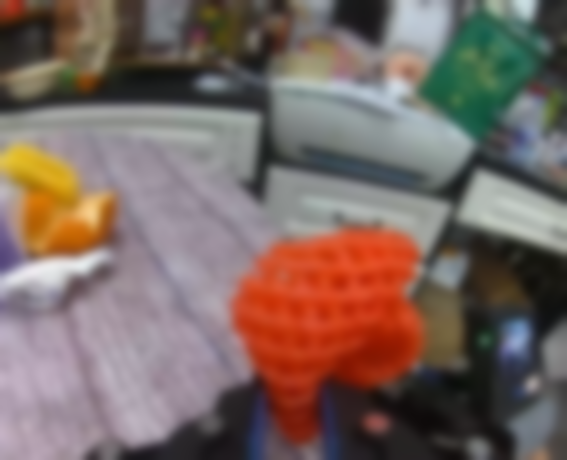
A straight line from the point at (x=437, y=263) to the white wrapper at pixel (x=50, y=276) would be 1.035 meters long.
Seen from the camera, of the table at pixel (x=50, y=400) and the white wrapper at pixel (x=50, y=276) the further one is the white wrapper.
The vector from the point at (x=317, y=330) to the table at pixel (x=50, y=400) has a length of 0.173 meters.
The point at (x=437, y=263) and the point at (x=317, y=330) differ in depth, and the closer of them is the point at (x=317, y=330).
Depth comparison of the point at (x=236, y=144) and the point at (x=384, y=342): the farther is the point at (x=236, y=144).
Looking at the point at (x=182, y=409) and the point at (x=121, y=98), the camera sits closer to the point at (x=182, y=409).
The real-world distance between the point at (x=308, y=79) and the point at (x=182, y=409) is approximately 0.614 meters.
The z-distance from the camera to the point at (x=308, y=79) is 0.613 meters.
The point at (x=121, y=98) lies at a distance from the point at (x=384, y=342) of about 0.699 meters.
